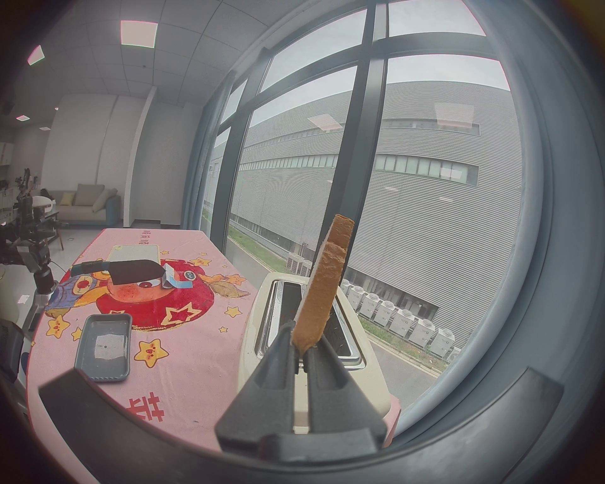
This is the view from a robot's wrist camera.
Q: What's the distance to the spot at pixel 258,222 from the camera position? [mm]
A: approx. 1174 mm
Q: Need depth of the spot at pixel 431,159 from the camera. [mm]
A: approx. 437 mm
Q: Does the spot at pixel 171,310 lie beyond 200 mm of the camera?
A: yes
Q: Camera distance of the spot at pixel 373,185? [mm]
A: approx. 585 mm
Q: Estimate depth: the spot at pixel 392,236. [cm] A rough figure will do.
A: approx. 54 cm
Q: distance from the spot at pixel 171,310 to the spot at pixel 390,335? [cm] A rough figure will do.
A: approx. 69 cm
